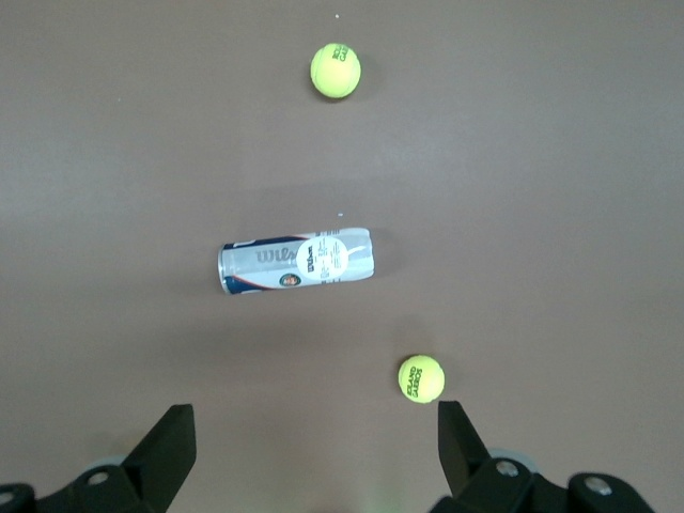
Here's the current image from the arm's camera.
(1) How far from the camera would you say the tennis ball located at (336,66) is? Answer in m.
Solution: It's about 0.540 m away.
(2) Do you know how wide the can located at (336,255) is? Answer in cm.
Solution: My estimate is 7.1 cm.
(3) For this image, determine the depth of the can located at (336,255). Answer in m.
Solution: Depth: 0.563 m.
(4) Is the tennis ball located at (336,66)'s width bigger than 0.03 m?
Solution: Yes
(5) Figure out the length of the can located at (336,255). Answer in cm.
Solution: Roughly 21.1 cm at its longest.
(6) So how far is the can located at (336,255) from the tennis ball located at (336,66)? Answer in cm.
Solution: That's roughly 24.9 cm.
